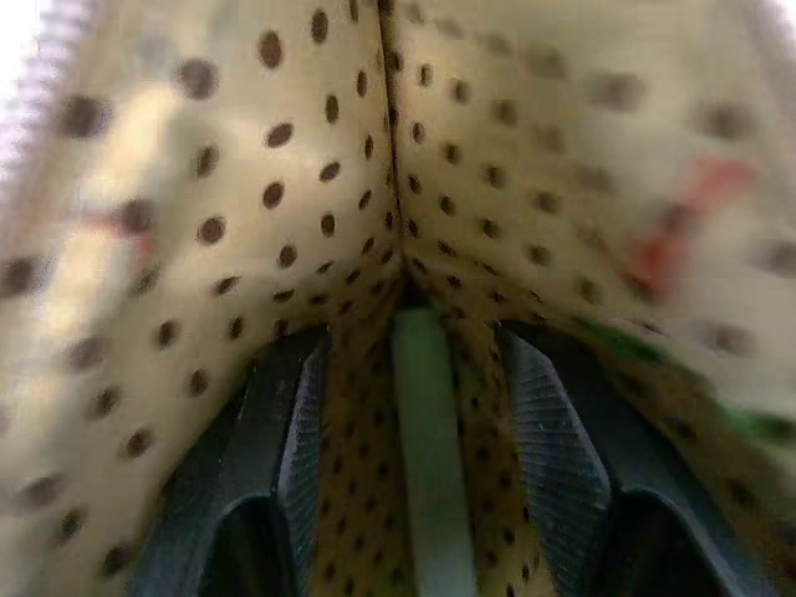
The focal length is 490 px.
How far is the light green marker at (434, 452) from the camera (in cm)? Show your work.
Real span ≈ 1.5 cm
Opposite edges: (404, 456), (459, 450)
Span in the image = √((459 − 404)² + (456 − 450)²) = 55 px
Depth = focal length × real span ÷ span in the image = 490 × 1.5 ÷ 55 = 13.4 cm
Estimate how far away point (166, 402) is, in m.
0.07
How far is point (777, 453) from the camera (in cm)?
6.2
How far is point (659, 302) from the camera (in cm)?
6.5
